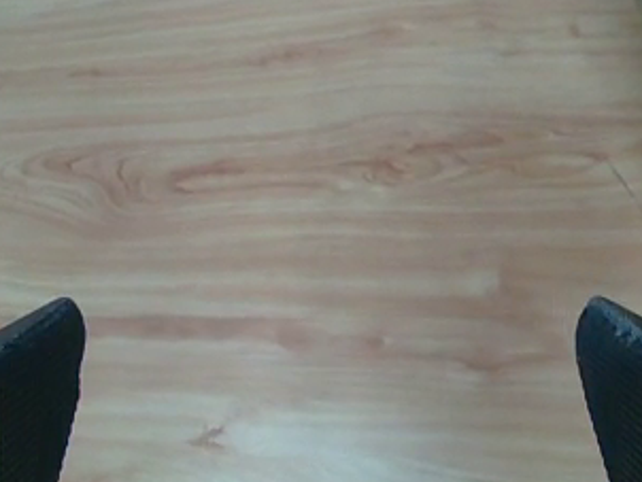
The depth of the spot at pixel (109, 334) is 51.4 centimetres.
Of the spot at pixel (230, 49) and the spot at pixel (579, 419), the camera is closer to the spot at pixel (579, 419).
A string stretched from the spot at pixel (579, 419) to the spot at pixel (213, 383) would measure 20.4 centimetres.
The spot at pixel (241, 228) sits 50.2 centimetres from the camera.
